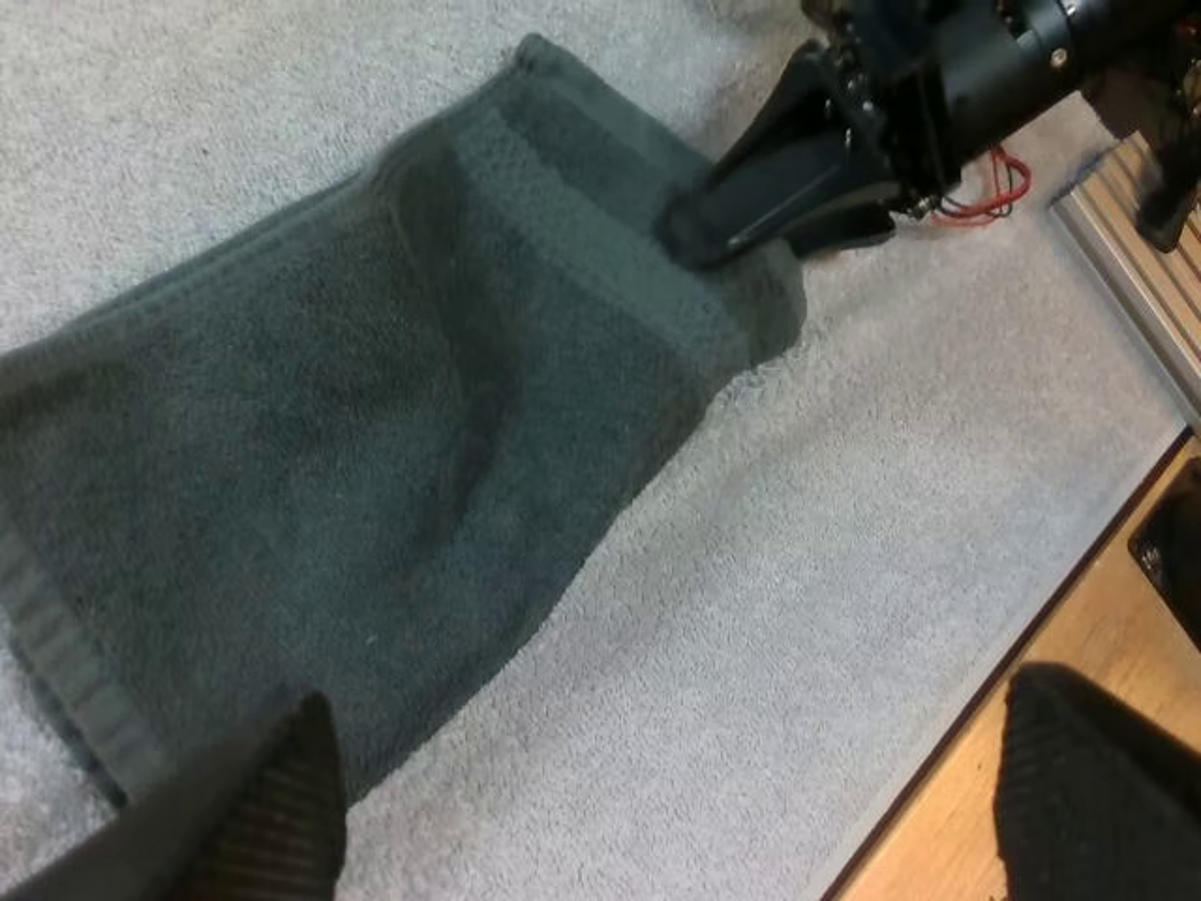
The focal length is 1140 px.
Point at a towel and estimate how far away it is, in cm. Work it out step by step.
Position in the image: (327, 460)
Edge pixels: (30, 669), (684, 271)
Size in pixels = √((684 - 30)² + (669 - 271)²) = 766 px
True size ≈ 24.0 cm
Depth = focal length × true size / size in pixels = 1140 × 24.0 / 766 = 35.7 cm
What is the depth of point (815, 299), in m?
0.44
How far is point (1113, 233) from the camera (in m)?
0.51
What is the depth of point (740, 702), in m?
0.38
